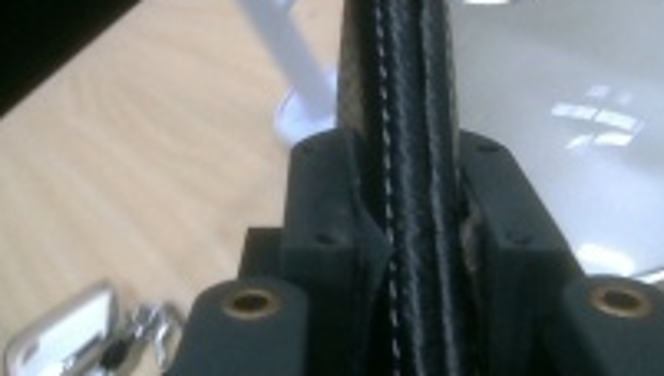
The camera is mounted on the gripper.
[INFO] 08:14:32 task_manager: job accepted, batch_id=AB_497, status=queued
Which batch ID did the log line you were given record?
AB_497
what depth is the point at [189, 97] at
46.2cm or so.
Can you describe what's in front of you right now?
My dark gripper fingers are on either side of a black, stitched item that looks like leather, above a pale wooden surface. A shiny, pale round-edged surface like a plate is on the right, and a metal object like a keyring is at the lower left. Behind the fingers on the left is a white stick-like thing with a rounded end.
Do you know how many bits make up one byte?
Eight bits
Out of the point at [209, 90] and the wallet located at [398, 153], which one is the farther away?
The point at [209, 90] is further.
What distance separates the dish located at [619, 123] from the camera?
22.1cm, roughly.
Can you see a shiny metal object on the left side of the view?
Yes, there is a shiny metal object at the lower left.
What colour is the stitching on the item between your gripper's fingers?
The stitching is white.
